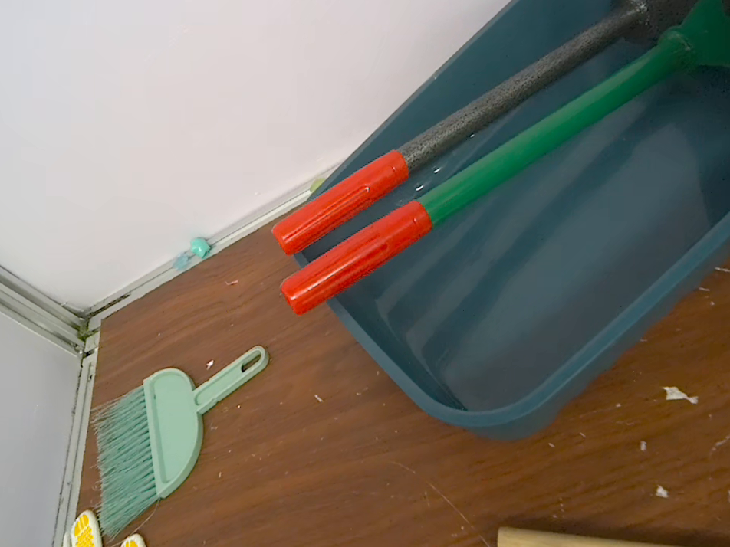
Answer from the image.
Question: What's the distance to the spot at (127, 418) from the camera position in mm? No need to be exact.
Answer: 470 mm.

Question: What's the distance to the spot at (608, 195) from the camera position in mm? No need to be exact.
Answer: 390 mm.

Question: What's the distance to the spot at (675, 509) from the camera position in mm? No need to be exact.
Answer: 282 mm.

